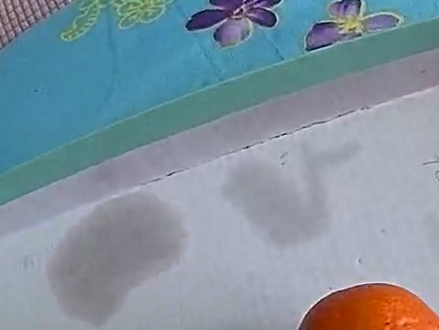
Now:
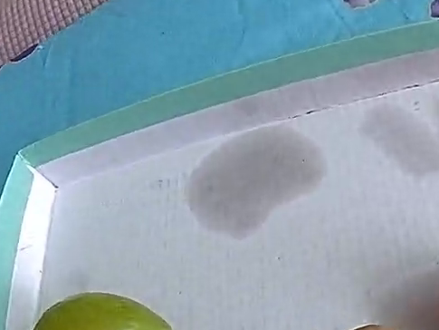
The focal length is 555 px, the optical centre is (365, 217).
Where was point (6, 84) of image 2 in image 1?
out of view
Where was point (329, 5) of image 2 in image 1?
[199, 47]
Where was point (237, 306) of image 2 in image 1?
out of view
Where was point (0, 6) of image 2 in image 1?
out of view
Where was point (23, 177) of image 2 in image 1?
out of view
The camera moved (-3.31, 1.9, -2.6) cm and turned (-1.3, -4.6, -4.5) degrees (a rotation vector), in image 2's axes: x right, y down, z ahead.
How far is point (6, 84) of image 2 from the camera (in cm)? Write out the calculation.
In image 1: out of view, so can't triangulate
Estimated depth ≈ 31.6 cm
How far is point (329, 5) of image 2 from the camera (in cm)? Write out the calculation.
In image 1: (199, 47)
Lens distortion: too large to triangulate
Estimated depth ≈ 27.6 cm
